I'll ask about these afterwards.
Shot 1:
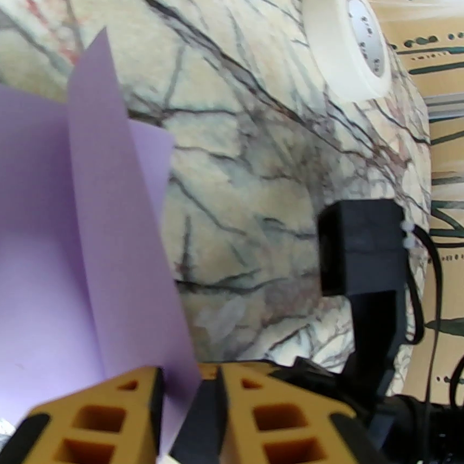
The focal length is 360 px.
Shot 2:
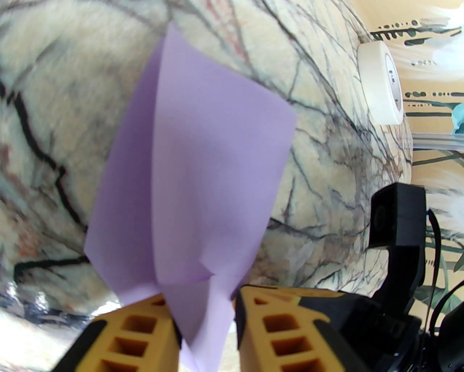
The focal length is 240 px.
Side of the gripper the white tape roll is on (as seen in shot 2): right
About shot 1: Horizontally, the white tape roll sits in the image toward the right.
